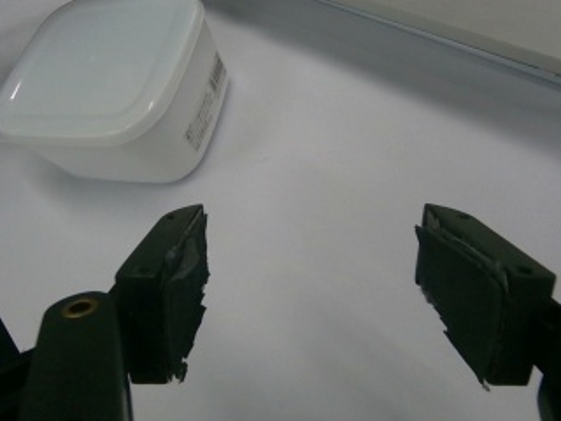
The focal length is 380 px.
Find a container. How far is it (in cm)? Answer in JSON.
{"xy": [111, 79], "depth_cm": 21.0}
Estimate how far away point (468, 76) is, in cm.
22.3
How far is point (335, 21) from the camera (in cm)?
27.2
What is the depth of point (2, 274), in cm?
25.8
